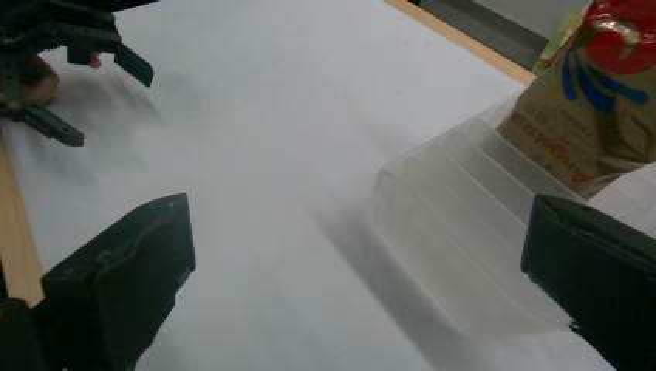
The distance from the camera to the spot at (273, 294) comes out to 25cm.
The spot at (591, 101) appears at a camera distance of 19cm.
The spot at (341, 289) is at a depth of 26cm.
